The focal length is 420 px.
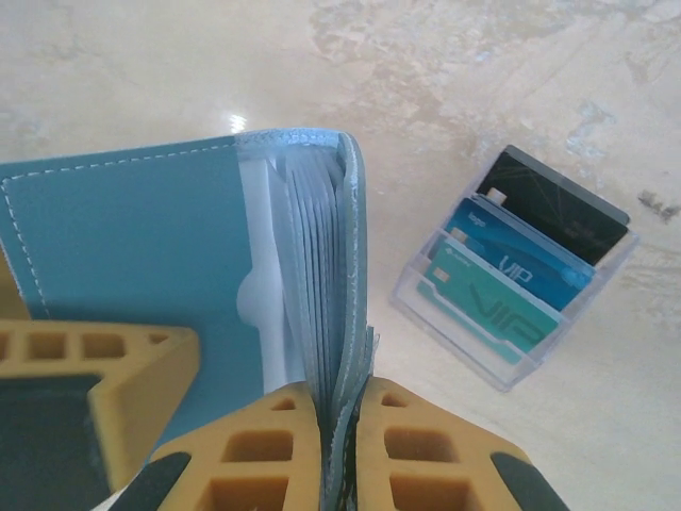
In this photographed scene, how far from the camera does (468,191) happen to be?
0.946 ft

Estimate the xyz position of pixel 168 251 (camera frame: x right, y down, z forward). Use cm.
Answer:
(-4.7, 0.0, 11.7)

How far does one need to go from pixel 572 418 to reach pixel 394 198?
0.205m

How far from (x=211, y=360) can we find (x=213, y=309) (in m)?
0.018

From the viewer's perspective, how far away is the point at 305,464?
2.40 inches

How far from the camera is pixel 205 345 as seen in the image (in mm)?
131

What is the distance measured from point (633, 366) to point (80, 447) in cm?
32.7

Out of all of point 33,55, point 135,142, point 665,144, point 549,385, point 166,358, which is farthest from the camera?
point 33,55

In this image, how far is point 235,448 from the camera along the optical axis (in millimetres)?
67

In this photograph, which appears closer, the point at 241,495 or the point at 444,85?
the point at 241,495

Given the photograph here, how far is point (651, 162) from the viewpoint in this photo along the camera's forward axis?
1.103 ft

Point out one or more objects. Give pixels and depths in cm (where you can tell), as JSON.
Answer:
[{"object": "clear stand", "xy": [512, 361]}, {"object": "card holder", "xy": [138, 245], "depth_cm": 11.3}]

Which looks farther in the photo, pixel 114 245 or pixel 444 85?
pixel 444 85

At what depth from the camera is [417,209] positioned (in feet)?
1.131

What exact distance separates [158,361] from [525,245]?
231 millimetres

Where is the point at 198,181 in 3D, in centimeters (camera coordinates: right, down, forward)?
(-3.7, -1.9, 11.2)

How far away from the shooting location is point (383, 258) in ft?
1.094

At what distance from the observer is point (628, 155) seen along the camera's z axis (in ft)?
1.117
